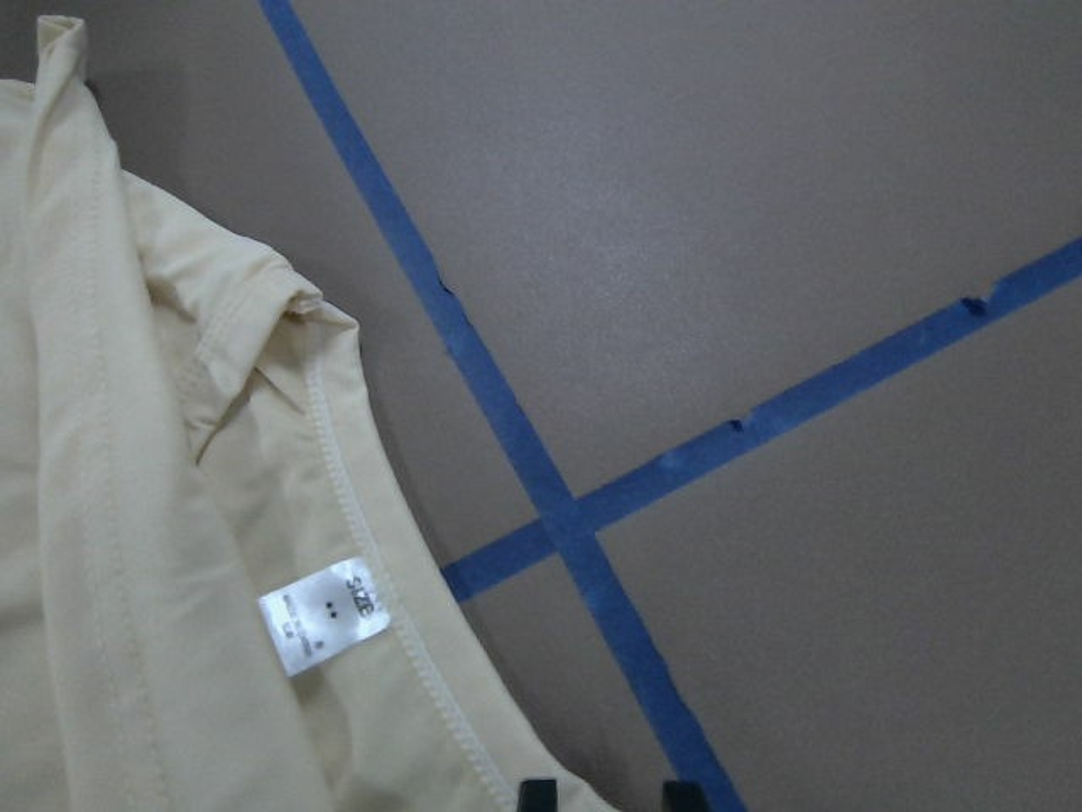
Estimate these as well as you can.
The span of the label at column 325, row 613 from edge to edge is 2.7 cm.
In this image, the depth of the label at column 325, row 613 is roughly 19.0 cm.
